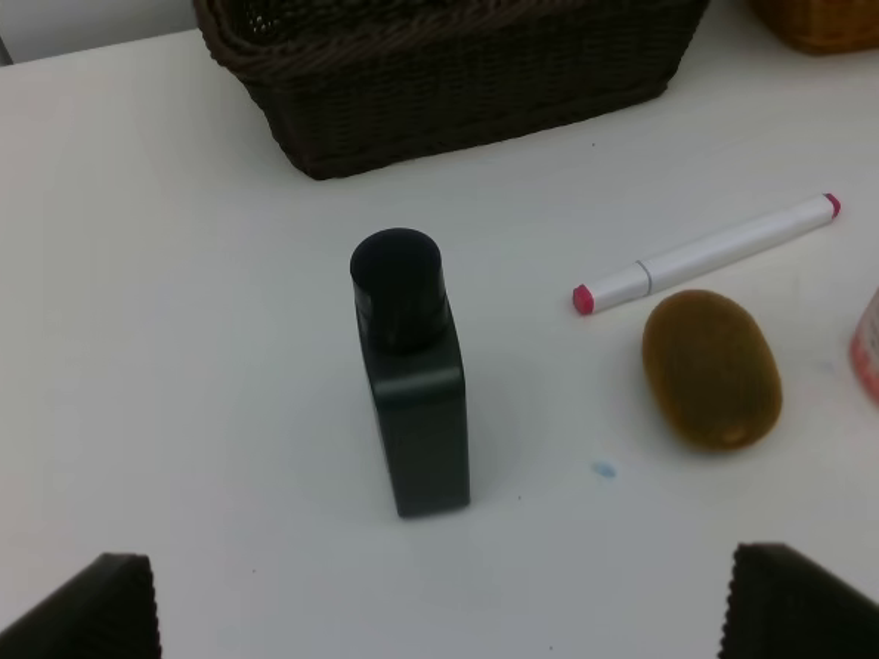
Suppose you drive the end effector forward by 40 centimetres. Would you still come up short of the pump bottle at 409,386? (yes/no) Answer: No
